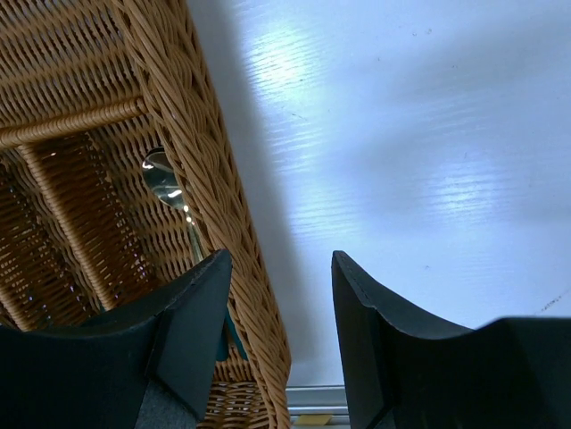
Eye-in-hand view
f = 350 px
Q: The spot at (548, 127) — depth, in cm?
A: 19.5 cm, roughly.
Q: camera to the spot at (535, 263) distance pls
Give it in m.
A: I'd say 0.231 m.
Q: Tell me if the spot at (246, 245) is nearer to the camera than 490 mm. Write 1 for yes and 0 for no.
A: 1
